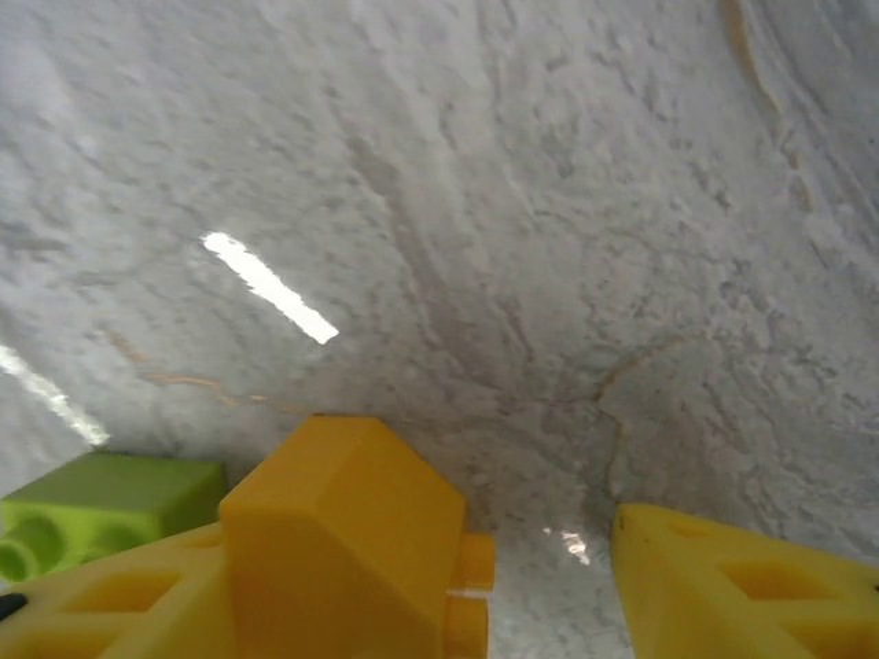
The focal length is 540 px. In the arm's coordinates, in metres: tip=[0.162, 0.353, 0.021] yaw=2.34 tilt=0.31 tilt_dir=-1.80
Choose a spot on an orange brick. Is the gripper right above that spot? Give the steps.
Orange brick: at (344, 529)
Spot straight below the gripper: (447, 533)
Offset right in the image ≈ -0.010 m
Offset up in the image ≈ 0.013 m
Image right, in the arm's axes = (cos(yaw), sin(yaw)) = (cos(2.34), sin(2.34)) = (-0.696, 0.718)
Image up, in the arm's axes = (-sin(yaw), cos(yaw)) = (-0.718, -0.696)
Move = offset right × image right + offset up × image up = -0.010 × (-0.696, 0.718) + 0.013 × (-0.718, -0.696) = (-0.002, -0.016) m
Goal = tip + move = (0.162, 0.353) + (-0.002, -0.016) = (0.160, 0.337) m
Length of the move = √((-0.002)² + (-0.016)²) = 0.016 m
Lined up (within 0.02 m)? 0.016 < 0.02, so yes
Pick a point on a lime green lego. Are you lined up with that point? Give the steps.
Lime green lego: at (99, 505)
Spot straight below the gripper: (447, 533)
Offset right in the image ≈ -0.058 m
Offset up in the image ≈ 0.008 m
Image right, in the arm's axes = (cos(yaw), sin(yaw)) = (cos(2.34), sin(2.34)) = (-0.696, 0.718)
Image up, in the arm's axes = (-sin(yaw), cos(yaw)) = (-0.718, -0.696)
Move = offset right × image right + offset up × image up = -0.058 × (-0.696, 0.718) + 0.008 × (-0.718, -0.696) = (0.035, -0.047) m
Goal = tip + move = (0.162, 0.353) + (0.035, -0.047) = (0.197, 0.306) m
Length of the move = √(0.035² + (-0.047)²) = 0.059 m
Lined up (within 0.02 m)? 0.059 ≥ 0.02, so no
